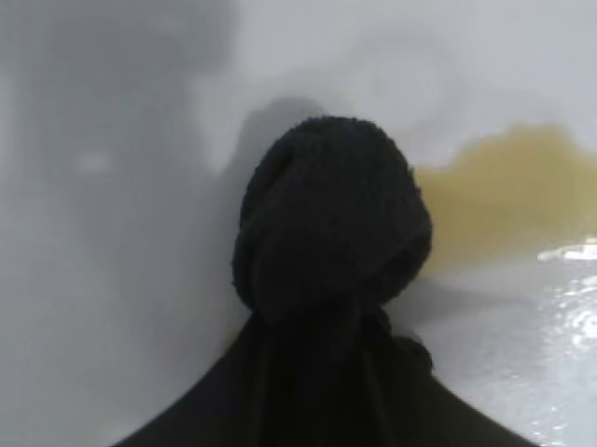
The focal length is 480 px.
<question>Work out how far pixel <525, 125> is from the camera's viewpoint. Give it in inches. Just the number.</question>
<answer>5.2</answer>
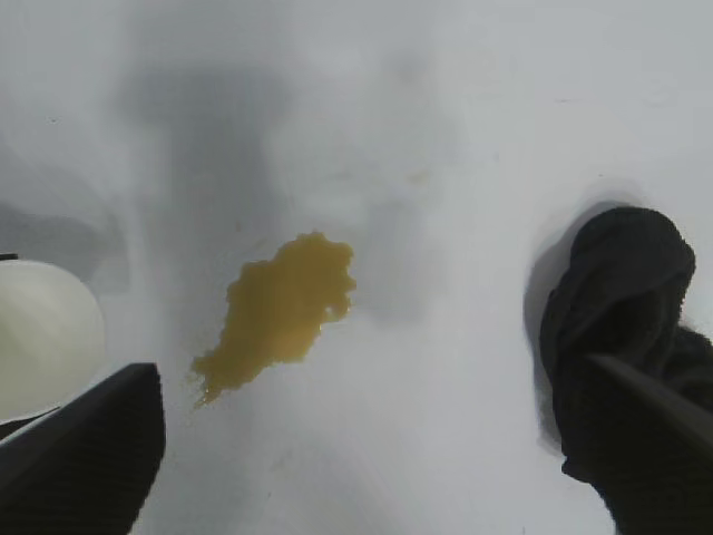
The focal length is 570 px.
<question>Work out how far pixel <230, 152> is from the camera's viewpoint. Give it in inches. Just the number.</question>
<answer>12.5</answer>
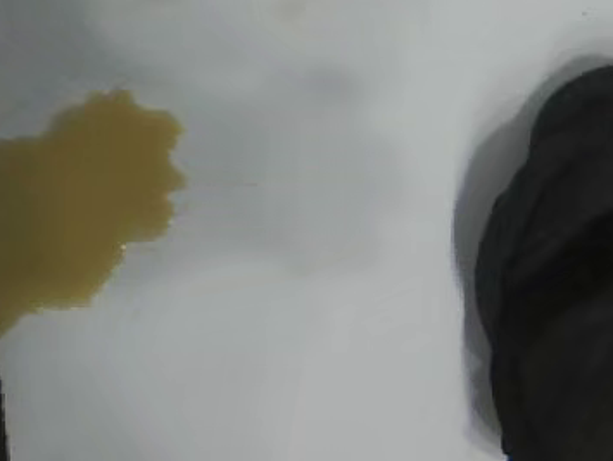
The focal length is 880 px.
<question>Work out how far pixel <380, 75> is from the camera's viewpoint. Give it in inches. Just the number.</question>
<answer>10.2</answer>
